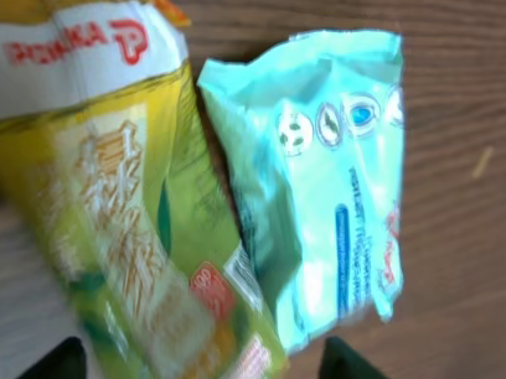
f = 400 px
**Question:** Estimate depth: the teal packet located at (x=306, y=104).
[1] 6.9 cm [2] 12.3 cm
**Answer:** 2

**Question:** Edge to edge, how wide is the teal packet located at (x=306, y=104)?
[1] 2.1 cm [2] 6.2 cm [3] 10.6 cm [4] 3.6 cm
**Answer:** 2

